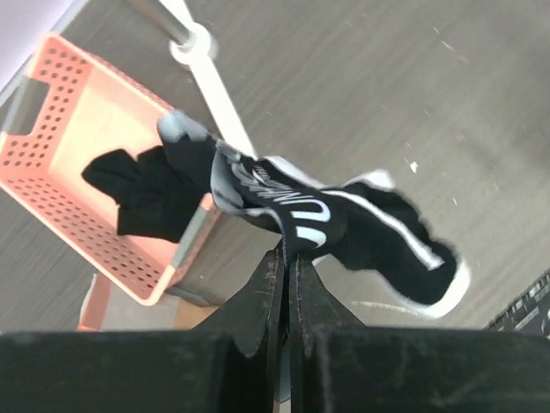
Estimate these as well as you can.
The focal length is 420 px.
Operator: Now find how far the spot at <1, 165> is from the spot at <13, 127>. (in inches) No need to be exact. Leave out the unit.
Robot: 2
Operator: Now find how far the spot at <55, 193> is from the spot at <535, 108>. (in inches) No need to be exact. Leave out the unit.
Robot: 25
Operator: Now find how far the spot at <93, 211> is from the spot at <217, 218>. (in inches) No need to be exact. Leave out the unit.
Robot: 7
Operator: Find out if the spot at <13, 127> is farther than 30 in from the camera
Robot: no
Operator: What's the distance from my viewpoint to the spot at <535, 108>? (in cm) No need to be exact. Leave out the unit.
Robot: 47
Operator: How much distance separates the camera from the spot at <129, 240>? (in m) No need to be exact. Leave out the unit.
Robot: 0.58
